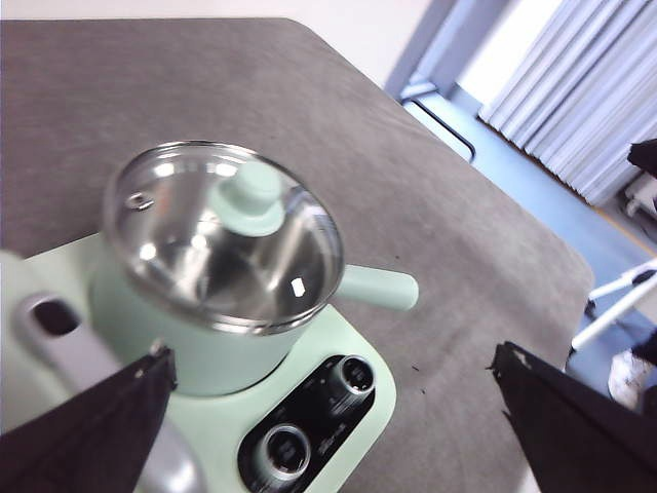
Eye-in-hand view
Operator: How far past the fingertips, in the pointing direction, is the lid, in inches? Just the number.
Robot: 6.6
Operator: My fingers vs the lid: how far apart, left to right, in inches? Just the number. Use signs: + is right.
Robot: -3.0
